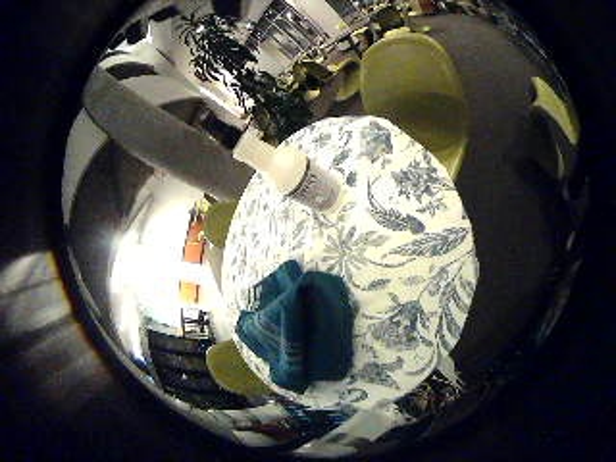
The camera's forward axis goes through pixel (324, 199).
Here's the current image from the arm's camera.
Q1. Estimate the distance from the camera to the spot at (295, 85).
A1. 2.43 meters.

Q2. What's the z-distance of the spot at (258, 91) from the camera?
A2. 1.21 meters.

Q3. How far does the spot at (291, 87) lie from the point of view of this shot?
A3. 2.44 meters.

